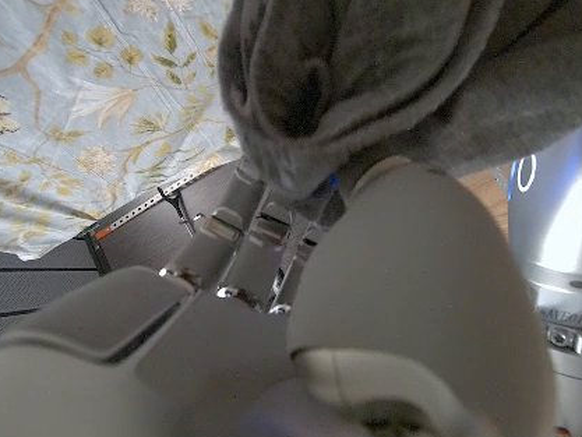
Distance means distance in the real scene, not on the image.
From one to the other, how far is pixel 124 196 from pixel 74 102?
31.4 cm

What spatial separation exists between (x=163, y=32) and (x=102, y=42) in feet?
0.273

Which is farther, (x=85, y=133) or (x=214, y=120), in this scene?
(x=214, y=120)

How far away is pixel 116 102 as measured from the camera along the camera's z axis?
557mm

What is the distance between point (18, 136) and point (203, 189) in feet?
4.615

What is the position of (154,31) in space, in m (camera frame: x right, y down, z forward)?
(-0.196, -0.249, 0.485)

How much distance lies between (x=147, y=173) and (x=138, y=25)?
36.2 cm

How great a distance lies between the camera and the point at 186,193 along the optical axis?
6.363 ft

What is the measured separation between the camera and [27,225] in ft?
2.310

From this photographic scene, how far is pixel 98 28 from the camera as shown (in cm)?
44.4

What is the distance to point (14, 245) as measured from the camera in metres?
0.738

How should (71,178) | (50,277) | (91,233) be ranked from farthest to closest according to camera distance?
(91,233) → (50,277) → (71,178)

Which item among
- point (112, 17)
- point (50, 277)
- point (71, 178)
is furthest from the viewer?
point (50, 277)

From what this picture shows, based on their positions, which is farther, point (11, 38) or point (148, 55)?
point (148, 55)

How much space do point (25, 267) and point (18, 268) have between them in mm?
35

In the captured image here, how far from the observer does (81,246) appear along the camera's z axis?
6.325ft

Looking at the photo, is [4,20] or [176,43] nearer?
[4,20]

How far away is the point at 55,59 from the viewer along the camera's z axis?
44.9cm

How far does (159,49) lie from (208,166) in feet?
1.263

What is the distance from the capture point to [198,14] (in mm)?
498

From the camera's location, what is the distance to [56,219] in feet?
2.422

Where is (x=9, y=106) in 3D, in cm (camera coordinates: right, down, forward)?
(-38.9, -14.1, 47.2)

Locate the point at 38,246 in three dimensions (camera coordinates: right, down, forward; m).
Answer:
(-0.603, 0.065, 0.790)
